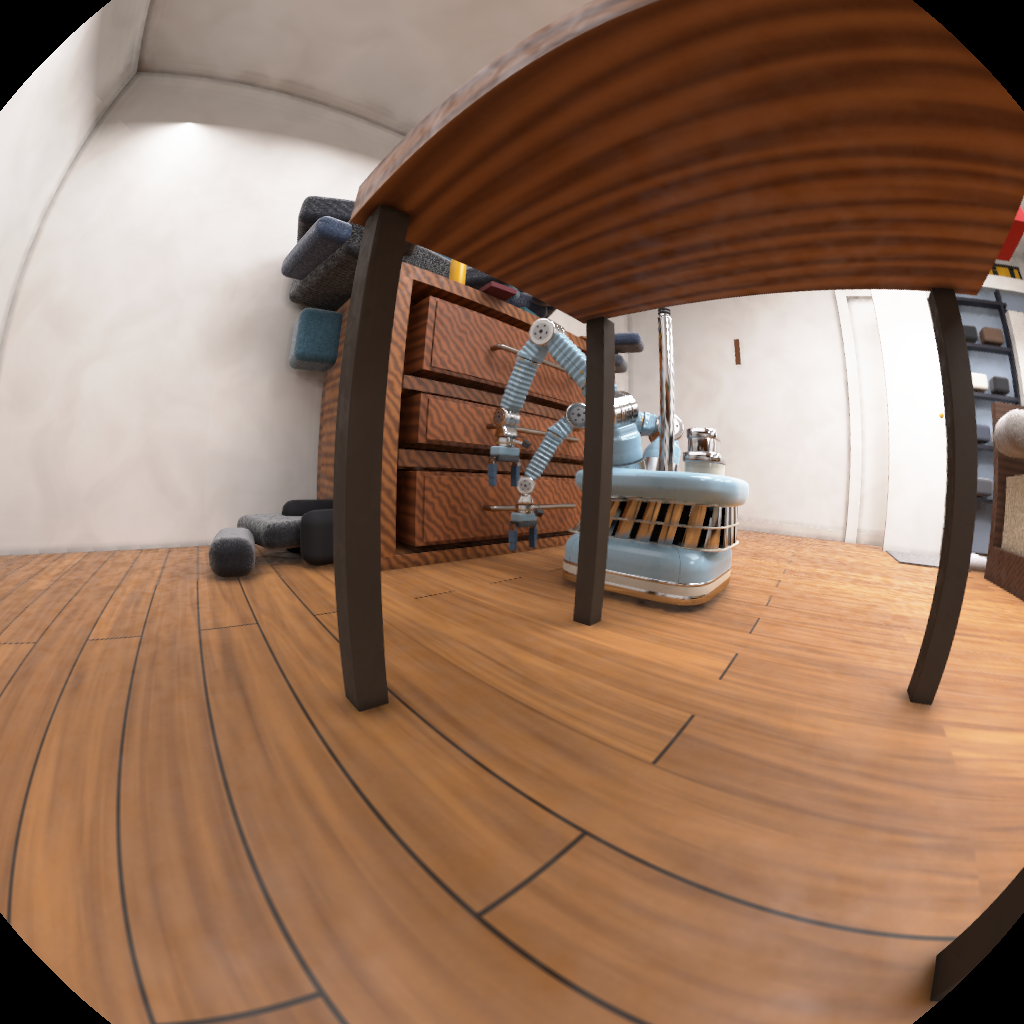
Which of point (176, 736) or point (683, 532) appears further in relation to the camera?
point (683, 532)

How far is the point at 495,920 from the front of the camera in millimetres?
184

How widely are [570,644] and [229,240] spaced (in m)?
2.218

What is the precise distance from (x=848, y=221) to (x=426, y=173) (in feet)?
1.876

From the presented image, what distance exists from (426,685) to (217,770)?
0.350 m

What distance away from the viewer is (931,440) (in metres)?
1.583

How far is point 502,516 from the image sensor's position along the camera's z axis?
1.657 meters

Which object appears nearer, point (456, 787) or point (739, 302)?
point (456, 787)

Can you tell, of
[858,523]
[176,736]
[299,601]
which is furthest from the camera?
[858,523]

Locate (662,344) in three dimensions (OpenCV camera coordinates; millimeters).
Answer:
(496, -553, 1147)

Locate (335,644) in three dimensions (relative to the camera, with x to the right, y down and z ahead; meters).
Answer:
(-0.344, 0.259, 0.682)

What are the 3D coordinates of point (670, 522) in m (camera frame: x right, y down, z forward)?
(0.432, 0.029, 1.009)

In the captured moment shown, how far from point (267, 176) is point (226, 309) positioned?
838 millimetres

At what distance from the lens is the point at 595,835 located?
0.281 metres

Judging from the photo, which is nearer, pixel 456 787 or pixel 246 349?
pixel 456 787

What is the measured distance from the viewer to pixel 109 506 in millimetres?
1034

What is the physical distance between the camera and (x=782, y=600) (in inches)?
40.17

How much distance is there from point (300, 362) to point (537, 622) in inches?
57.66

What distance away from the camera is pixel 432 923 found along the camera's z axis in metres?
0.175

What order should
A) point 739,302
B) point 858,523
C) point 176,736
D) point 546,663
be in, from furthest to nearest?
1. point 739,302
2. point 858,523
3. point 546,663
4. point 176,736

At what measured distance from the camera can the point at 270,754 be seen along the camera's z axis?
34.3 cm

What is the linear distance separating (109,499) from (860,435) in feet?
15.335

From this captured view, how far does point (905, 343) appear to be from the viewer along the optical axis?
162.8cm
